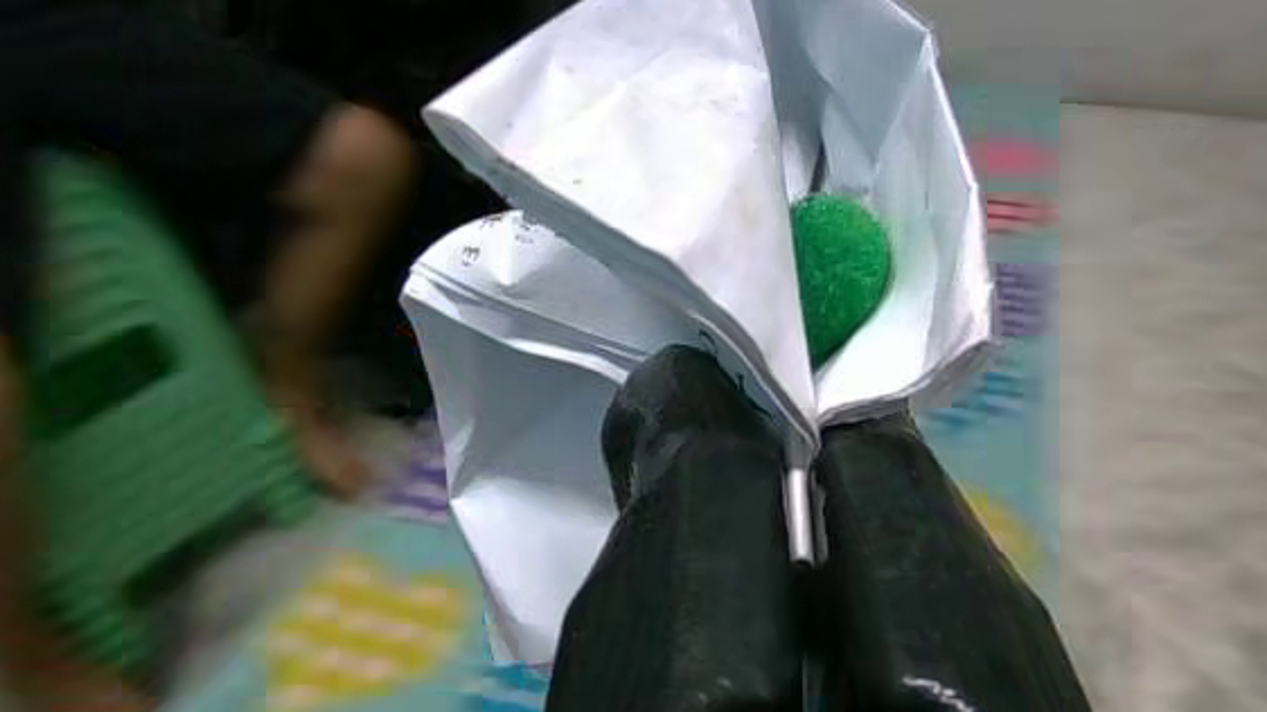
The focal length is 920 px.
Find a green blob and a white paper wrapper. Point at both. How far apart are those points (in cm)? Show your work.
Green blob: at (842, 246), depth ≈ 10.2 cm
White paper wrapper: at (736, 79), depth ≈ 9.5 cm
Offset in the image plane ≈ 2.0 cm
Depth offset = 10.2 - 9.5 = 0.7 cm
Distance = sqrt(offset in the image plane^2 + depth offset^2) = sqrt(2.0^2 + 0.7^2) = 2.1 cm
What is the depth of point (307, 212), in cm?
95.9
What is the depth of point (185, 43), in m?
0.91
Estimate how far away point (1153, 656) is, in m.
0.51
